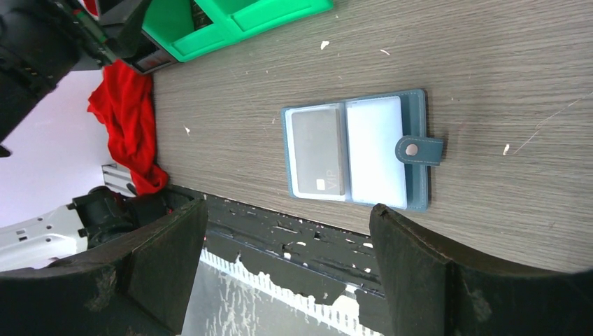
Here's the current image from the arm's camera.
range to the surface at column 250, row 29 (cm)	31
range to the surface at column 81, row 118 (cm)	70
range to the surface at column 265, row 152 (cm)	38
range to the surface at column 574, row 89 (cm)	19
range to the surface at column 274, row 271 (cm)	41
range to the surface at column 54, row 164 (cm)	68
